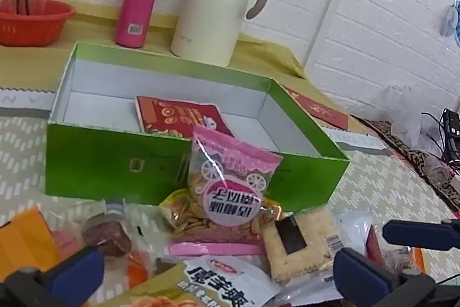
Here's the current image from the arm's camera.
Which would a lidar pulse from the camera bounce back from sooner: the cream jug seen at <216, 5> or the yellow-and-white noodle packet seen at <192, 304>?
the yellow-and-white noodle packet
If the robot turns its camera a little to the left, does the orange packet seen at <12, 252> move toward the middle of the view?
yes
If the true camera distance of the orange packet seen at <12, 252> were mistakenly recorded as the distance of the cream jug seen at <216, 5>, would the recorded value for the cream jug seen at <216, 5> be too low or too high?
too low
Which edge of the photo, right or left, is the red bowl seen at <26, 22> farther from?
right
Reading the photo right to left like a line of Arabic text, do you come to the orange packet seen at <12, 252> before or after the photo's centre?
after
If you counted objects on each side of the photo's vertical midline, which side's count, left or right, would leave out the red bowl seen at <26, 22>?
right
